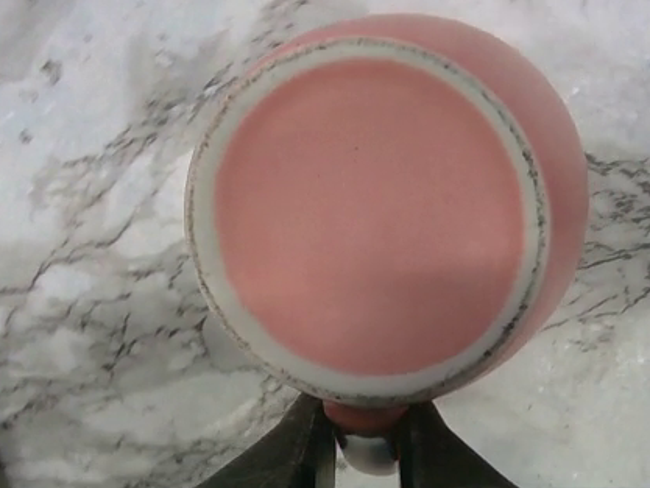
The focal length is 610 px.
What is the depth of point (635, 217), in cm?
19.3
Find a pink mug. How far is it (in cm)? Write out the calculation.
Location: (388, 180)
Edges: (277, 48), (498, 364)
Size in pixels = √((498 − 277)² + (364 − 48)²) = 386 px
Actual size ≈ 5.8 cm
Distance = focal length × actual size / size in pixels = 610 × 5.8 / 386 = 9.2 cm
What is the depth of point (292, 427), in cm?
10.9
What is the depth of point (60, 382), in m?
0.235
